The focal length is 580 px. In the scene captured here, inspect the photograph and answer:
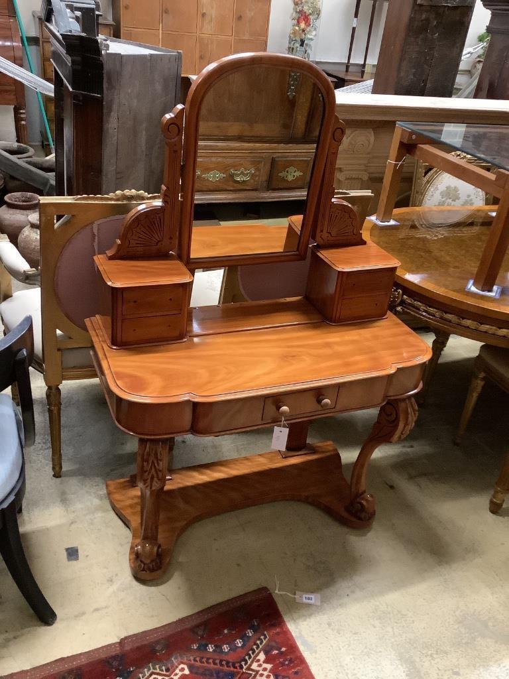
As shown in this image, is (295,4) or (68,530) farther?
(295,4)

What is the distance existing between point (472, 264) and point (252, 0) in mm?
4671

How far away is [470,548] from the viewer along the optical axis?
7.07 feet

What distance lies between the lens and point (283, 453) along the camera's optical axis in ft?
7.86

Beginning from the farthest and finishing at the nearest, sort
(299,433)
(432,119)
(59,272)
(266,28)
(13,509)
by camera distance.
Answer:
(266,28)
(432,119)
(299,433)
(59,272)
(13,509)

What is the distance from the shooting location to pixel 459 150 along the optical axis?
210cm

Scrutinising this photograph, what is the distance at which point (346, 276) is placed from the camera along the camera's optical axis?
172 centimetres

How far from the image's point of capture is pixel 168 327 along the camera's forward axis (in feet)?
5.23

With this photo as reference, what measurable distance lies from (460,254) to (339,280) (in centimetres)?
89

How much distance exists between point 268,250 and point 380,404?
573 millimetres

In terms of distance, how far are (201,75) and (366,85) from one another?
329 cm

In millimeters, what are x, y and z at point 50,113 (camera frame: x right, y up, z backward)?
(-1917, 2122, -5488)

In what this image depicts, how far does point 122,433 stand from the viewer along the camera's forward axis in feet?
8.02

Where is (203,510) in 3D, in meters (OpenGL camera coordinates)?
(-0.18, -0.62, -2.12)

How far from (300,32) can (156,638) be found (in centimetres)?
633

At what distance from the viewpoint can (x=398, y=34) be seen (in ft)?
10.7

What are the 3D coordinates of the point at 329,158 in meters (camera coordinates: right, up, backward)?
(0.21, 0.51, -1.65)

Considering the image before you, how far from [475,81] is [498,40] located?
54.9 inches

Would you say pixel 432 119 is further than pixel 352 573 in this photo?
Yes

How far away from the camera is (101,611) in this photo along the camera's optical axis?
5.84 ft

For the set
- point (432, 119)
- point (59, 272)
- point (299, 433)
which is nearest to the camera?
point (59, 272)

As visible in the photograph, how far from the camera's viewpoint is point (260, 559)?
2.02 meters

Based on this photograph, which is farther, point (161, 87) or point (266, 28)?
point (266, 28)
